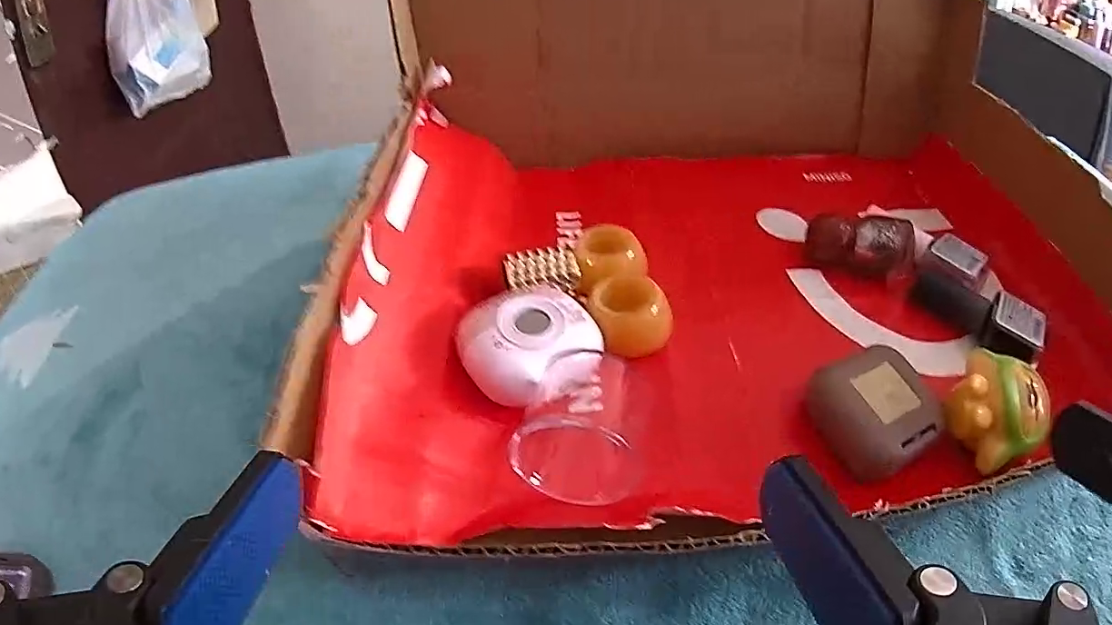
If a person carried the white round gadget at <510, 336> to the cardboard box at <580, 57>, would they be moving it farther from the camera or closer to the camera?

farther

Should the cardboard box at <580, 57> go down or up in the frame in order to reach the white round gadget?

down

